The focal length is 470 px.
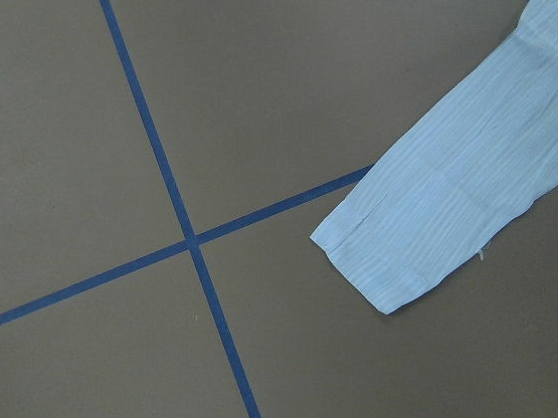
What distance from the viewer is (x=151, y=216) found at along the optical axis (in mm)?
455

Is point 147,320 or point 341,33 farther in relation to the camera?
point 341,33

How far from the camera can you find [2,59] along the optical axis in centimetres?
49.1

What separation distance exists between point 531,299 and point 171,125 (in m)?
0.376

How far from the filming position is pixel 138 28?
1.597 ft

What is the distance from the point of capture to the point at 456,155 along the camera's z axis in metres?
0.445

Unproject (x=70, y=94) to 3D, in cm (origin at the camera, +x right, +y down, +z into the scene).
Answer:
(-21.6, -11.9, 48.0)

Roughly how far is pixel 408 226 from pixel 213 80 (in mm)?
240

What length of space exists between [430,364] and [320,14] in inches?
13.94

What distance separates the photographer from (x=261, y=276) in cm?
44.0

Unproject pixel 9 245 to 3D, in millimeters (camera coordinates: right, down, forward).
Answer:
(-267, 36, 459)

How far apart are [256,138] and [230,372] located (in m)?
0.223

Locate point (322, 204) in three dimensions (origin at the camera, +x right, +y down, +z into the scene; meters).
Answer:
(0.041, -0.004, 0.447)

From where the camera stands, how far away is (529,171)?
1.438ft

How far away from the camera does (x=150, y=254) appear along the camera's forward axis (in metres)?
0.450

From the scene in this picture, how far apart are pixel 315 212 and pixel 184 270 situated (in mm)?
136

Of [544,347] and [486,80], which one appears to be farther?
[486,80]

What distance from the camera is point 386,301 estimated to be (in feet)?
1.399

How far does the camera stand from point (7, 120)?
480 millimetres

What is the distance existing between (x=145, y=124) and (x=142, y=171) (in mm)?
49

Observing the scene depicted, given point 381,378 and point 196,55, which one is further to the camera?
point 196,55
